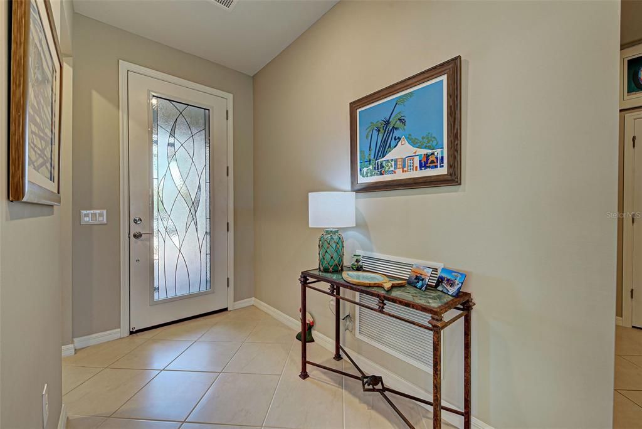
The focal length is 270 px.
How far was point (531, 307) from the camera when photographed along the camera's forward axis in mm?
1205

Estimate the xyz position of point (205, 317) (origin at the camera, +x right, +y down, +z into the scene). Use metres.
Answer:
(-1.22, 1.09, 2.91)

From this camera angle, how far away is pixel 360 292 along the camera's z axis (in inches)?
58.2

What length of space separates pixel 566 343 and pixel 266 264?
8.23 ft

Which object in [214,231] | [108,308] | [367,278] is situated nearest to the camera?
[367,278]

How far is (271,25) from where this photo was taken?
94.3 inches

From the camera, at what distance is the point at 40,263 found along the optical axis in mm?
1031

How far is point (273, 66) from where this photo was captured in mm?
2910

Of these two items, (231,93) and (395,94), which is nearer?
(395,94)

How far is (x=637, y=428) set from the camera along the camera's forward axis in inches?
54.1

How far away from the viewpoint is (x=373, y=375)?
181cm

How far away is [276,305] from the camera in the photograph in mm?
2887

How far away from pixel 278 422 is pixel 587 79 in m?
2.12

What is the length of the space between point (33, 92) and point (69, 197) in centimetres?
178

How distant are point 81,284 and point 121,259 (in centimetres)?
32

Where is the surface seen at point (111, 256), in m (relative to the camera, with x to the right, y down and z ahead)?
(-1.84, 0.37, 2.41)

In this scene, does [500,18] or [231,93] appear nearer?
[500,18]

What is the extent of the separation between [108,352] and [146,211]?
1.20 metres

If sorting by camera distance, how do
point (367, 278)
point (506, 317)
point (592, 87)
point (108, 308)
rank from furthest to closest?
point (108, 308) → point (367, 278) → point (506, 317) → point (592, 87)

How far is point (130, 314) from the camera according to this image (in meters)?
2.49

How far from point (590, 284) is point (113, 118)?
11.0ft

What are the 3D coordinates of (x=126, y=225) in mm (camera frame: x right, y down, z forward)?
(-1757, 99, 2473)

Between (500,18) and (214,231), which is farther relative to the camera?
(214,231)
